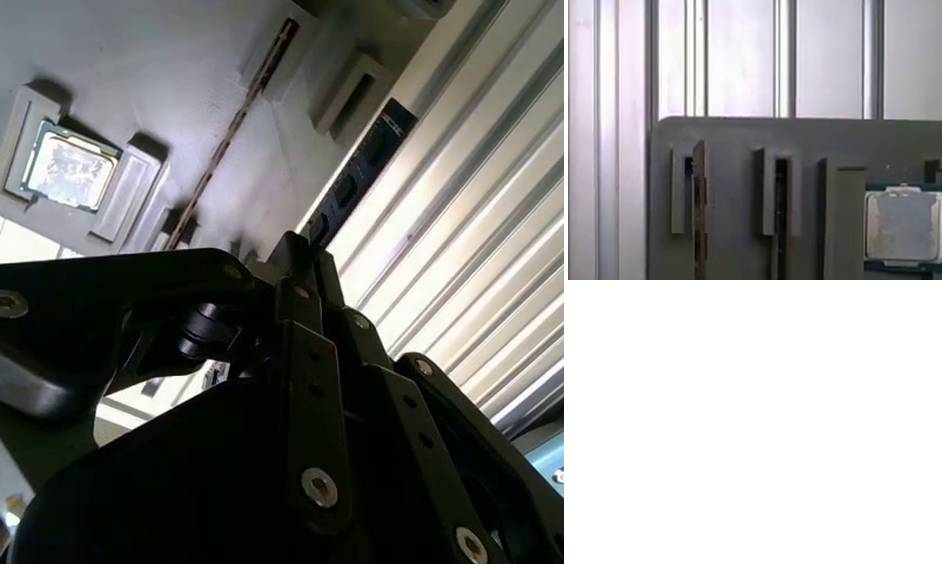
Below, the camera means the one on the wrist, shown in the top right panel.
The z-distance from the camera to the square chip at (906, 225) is 244 millimeters.
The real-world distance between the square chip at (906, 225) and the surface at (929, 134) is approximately 42 millimeters.
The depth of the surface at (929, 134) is 259 millimeters.
